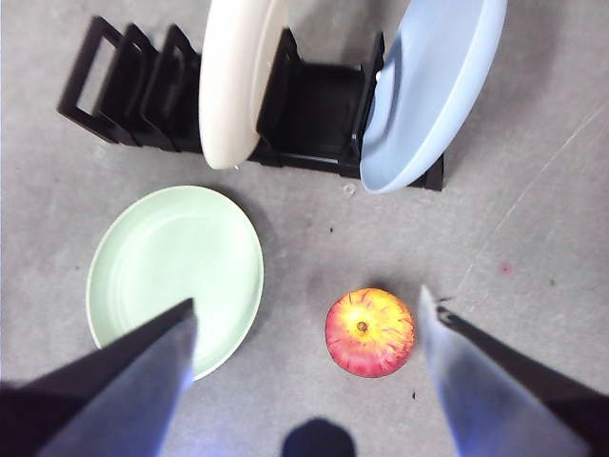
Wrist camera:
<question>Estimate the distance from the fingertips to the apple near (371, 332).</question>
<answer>around 207 millimetres</answer>
